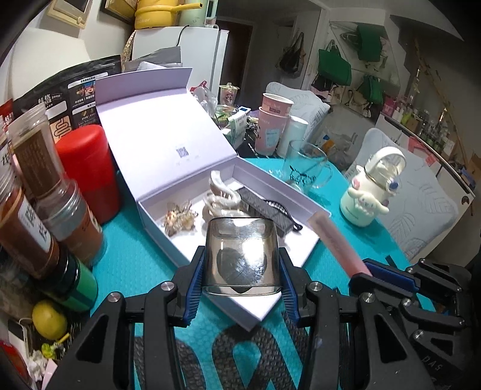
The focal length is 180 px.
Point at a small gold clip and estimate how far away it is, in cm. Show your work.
Position in the image: (180, 217)
Opposite edges: (163, 221), (198, 214)
Apparent span = sqrt((198 - 163)^2 + (221 - 214)^2) = 36 px
Actual span ≈ 5.4 cm
Distance from the camera = focal length * actual span / apparent span = 180 * 5.4 / 36 = 27.0 cm
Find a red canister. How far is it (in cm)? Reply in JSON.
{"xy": [87, 171], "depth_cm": 19.2}
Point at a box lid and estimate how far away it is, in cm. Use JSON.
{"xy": [159, 126], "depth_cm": 29.4}
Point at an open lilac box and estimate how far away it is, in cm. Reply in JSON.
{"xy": [303, 207], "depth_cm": 32.3}
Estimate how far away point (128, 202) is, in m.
0.30
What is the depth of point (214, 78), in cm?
85.9
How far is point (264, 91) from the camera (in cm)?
258.2
